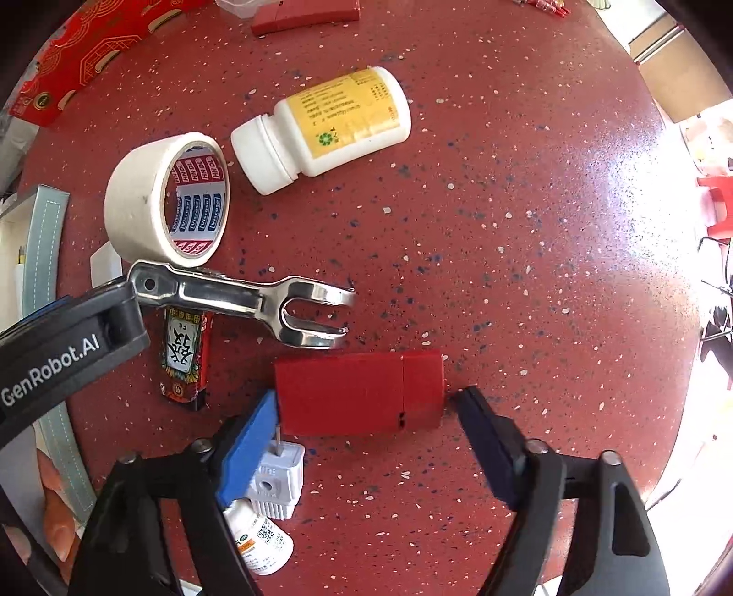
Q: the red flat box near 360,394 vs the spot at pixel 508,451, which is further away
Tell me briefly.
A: The more distant is the red flat box near 360,394.
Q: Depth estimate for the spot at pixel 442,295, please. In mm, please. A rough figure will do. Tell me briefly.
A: Approximately 107 mm.
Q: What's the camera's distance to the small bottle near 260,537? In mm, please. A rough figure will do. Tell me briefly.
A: It's about 96 mm away.
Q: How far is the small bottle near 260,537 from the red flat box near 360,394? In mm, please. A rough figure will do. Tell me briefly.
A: They're about 92 mm apart.
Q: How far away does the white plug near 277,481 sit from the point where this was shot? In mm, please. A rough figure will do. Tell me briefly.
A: 97 mm or so.
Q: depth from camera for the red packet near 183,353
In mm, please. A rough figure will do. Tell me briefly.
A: 101 mm, roughly.
